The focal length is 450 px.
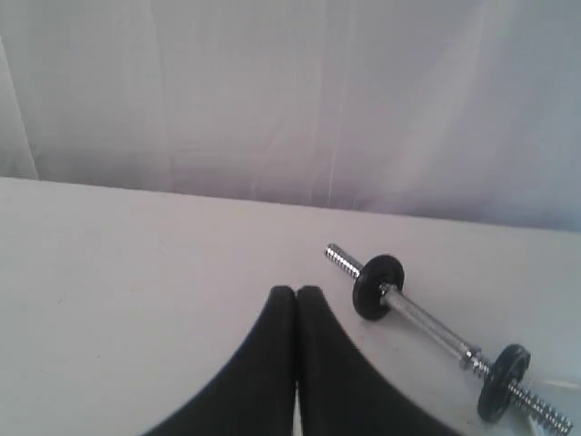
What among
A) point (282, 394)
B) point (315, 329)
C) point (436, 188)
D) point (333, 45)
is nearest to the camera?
point (282, 394)

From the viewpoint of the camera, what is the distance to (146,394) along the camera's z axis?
492mm

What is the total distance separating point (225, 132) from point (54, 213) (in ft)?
1.036

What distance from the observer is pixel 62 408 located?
18.45 inches

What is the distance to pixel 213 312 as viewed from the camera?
23.61 inches

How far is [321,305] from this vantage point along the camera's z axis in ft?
0.343

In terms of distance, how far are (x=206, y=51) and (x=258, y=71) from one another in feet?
0.292

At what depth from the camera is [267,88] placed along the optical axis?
29.71 inches

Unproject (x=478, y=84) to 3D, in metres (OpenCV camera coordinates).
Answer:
(0.306, -0.218, 0.733)

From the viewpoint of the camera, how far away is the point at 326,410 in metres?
0.066

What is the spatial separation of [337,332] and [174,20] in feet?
2.338

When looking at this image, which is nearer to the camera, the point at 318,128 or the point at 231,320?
the point at 231,320

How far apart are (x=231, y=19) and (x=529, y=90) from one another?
49.3 cm

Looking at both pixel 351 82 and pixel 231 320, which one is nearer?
pixel 231 320

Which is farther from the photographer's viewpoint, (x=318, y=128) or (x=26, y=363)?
(x=318, y=128)

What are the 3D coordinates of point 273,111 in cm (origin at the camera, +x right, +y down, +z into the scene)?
(-3.0, -18.6, 77.9)

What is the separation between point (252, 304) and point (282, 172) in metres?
0.313

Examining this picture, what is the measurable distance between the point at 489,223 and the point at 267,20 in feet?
1.885

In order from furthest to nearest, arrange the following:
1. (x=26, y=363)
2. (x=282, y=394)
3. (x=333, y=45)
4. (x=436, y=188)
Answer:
(x=436, y=188) > (x=333, y=45) > (x=26, y=363) > (x=282, y=394)

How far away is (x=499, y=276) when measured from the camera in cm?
73.6

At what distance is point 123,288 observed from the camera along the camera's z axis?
2.038 feet

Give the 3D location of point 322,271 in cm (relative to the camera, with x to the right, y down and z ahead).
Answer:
(4.9, 8.2, 69.6)

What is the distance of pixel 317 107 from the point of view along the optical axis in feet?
2.532
